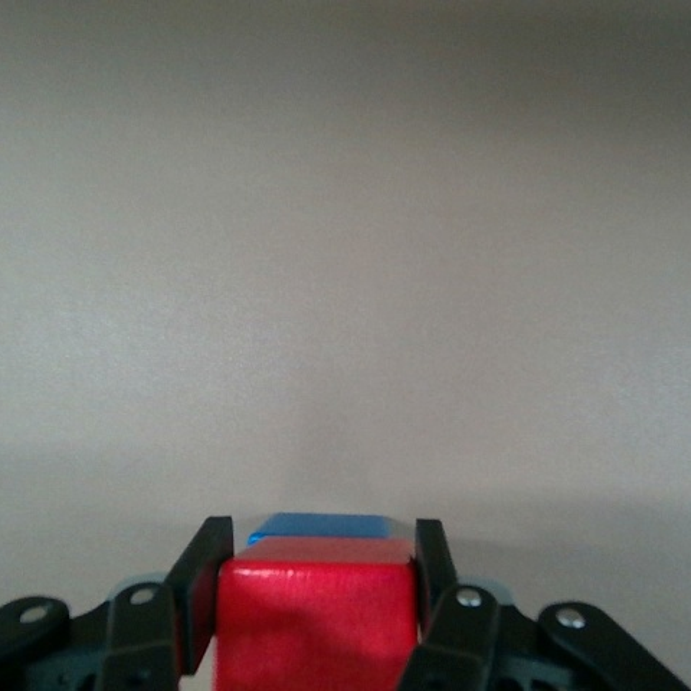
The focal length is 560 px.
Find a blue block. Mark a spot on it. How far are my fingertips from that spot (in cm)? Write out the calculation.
Where the fingertips would meet: at (327, 550), depth ≈ 16.4 cm
Blue block: at (281, 524), depth ≈ 22.6 cm
Ahead = object depth − fingertip depth = 22.6 − 16.4 = 6.2 cm
Right of the fingertips ≈ -2.3 cm
Down from the fingertips ≈ 1.2 cm
Distance = √(ahead² + right² + down²) = √(6.2² + (-2.3)² + 1.2²) = 6.7 cm
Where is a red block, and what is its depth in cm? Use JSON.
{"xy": [317, 612], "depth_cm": 13.8}
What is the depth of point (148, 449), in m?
0.243
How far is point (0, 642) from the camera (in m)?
0.100
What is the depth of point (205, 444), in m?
0.243
